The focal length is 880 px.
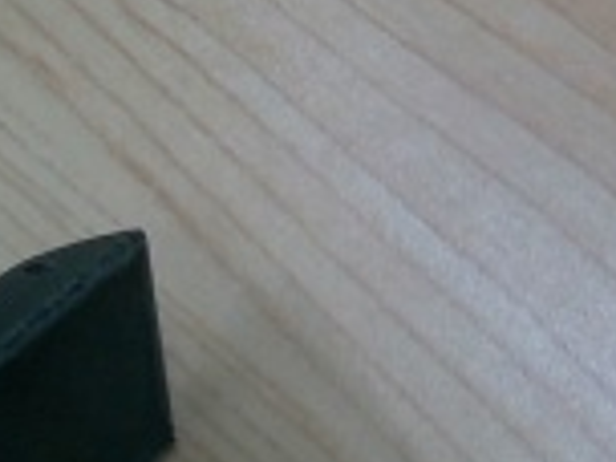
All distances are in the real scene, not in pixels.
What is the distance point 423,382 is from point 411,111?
0.04 meters

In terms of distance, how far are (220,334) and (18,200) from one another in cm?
3.3

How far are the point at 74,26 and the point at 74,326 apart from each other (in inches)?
2.64

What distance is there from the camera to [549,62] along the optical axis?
11.4cm

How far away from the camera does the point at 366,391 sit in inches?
4.01

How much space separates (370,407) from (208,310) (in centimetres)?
2.3

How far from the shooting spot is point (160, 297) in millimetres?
112

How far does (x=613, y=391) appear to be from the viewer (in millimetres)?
95

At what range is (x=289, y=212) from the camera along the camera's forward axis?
0.371ft

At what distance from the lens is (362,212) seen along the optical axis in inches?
4.37

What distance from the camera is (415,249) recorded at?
10.8 cm

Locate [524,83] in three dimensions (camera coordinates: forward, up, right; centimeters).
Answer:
(11.4, 2.0, 2.9)

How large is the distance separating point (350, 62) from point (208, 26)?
0.02 m

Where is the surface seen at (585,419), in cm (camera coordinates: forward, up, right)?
(9.5, -2.1, 3.1)

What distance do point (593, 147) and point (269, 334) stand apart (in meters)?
0.05

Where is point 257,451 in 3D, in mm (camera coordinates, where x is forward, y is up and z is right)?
(102, -24, -5)

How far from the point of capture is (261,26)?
12.6 cm

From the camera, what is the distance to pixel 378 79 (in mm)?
119
